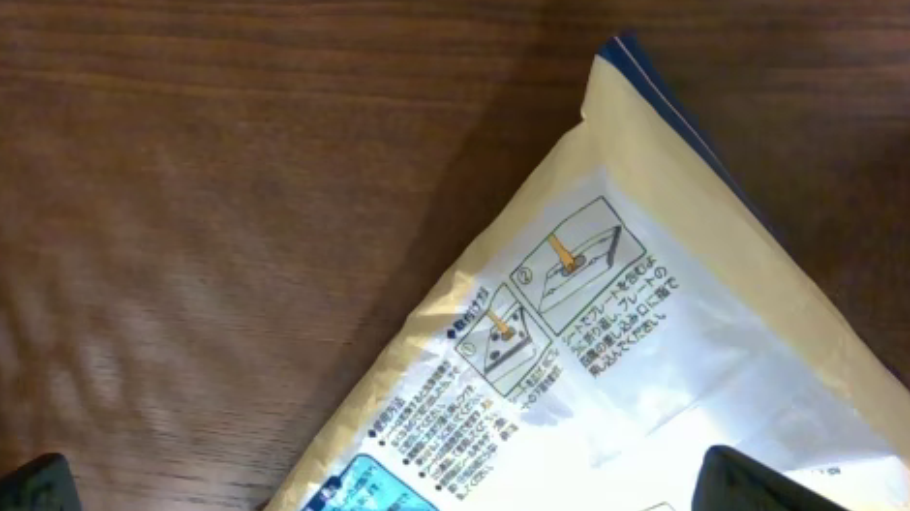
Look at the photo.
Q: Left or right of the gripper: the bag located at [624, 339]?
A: Right, as far as I can tell.
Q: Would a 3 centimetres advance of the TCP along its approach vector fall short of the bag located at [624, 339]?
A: Yep.
